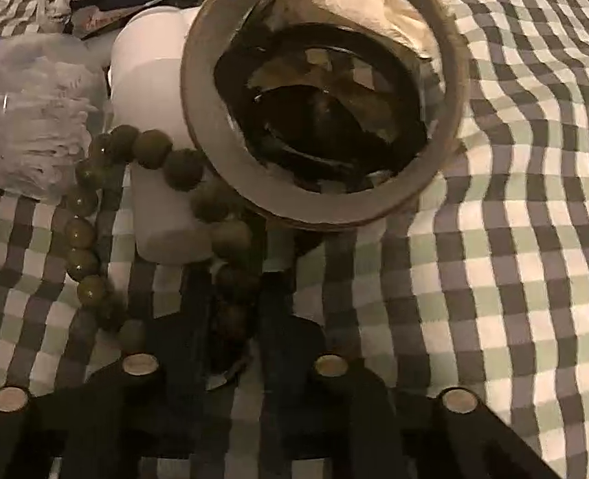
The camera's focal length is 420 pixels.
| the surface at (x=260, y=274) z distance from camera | 127 millimetres. |
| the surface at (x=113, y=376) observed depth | 74 millimetres. |
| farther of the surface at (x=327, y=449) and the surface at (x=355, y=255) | The surface at (x=355, y=255). |
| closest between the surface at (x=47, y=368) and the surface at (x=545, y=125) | The surface at (x=47, y=368). |
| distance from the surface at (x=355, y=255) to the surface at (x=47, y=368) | 106 millimetres. |
